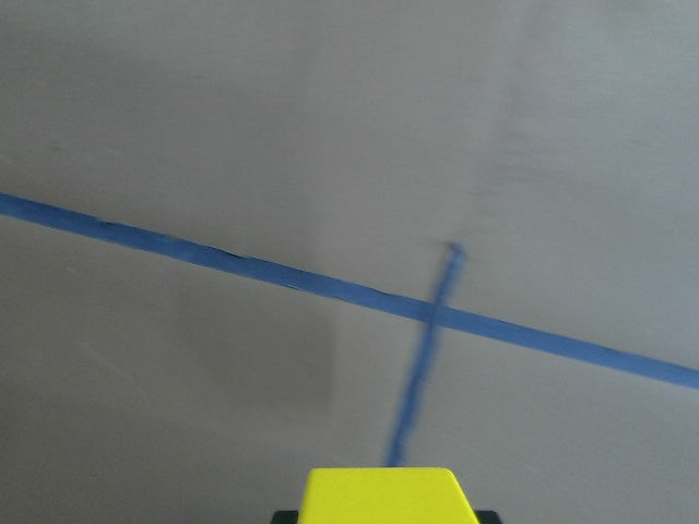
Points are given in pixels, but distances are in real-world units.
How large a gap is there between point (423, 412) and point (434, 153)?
13.3cm

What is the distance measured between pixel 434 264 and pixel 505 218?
45 millimetres

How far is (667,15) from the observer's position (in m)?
0.275

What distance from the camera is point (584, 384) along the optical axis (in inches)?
10.60

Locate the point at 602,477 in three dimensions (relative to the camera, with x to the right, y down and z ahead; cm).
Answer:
(13.5, 11.4, 27.0)

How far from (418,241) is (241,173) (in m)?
0.096

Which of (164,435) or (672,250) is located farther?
(672,250)

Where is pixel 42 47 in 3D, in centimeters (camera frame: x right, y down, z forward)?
(-15.0, -10.6, 24.6)

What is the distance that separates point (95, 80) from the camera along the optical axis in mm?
248

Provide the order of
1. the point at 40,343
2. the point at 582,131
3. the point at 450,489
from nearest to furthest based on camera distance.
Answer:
the point at 450,489, the point at 40,343, the point at 582,131

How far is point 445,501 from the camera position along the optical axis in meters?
0.147

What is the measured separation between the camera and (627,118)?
0.893ft

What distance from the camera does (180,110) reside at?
25.1cm

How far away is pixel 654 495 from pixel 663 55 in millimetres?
239

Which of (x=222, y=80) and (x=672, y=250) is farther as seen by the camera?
(x=672, y=250)

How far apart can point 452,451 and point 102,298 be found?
0.631 ft

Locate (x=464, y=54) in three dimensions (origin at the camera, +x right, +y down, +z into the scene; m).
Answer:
(0.059, -0.109, 0.262)

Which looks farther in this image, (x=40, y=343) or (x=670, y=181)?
(x=670, y=181)

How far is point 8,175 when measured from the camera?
24.5cm

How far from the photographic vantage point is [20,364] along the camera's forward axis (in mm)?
246

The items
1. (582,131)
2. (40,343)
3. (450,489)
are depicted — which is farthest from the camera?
(582,131)

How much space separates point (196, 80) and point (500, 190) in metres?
0.164

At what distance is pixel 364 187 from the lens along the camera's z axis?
0.258m
